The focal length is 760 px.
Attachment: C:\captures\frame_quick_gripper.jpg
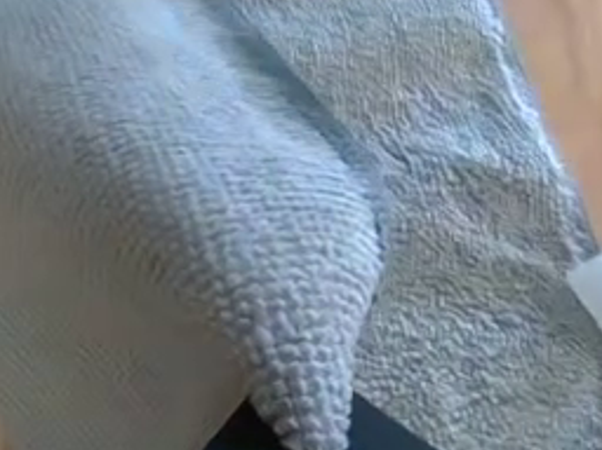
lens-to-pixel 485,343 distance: 19.4cm
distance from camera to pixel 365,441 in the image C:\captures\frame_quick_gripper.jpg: 8.3cm
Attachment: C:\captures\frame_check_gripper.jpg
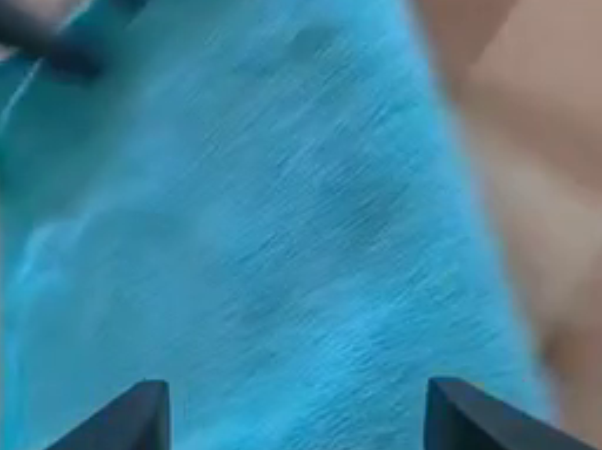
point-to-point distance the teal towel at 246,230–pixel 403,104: 5.3cm
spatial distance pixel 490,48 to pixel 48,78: 16.9cm
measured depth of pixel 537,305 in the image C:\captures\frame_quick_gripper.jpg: 20.2cm
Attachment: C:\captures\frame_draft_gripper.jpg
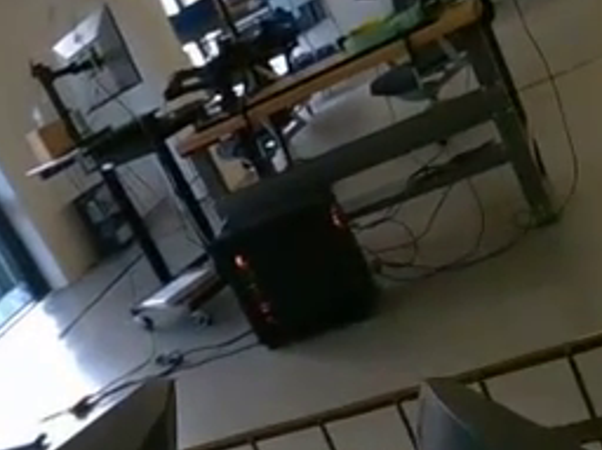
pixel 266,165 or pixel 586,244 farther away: pixel 266,165
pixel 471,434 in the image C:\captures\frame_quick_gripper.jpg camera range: 18.5cm
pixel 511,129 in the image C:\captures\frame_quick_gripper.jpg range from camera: 22.1cm
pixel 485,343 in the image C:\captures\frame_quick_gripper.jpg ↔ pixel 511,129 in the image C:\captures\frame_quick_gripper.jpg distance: 6.3cm
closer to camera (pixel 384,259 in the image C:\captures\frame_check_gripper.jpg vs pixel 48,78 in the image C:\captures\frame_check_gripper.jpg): pixel 384,259 in the image C:\captures\frame_check_gripper.jpg
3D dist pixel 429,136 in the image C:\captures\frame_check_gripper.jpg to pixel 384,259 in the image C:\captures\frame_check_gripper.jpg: 3.1cm
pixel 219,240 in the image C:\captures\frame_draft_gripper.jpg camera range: 306.6cm
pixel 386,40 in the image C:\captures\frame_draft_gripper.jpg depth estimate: 308.3cm
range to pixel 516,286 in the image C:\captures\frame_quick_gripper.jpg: 20.3cm
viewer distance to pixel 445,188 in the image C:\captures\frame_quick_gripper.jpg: 20.9cm
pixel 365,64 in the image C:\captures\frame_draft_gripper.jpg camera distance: 304.7cm
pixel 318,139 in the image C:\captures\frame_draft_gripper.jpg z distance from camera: 379.8cm
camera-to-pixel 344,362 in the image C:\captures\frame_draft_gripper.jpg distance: 268.1cm
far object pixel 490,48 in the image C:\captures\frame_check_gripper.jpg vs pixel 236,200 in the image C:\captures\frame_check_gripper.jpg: pixel 236,200 in the image C:\captures\frame_check_gripper.jpg
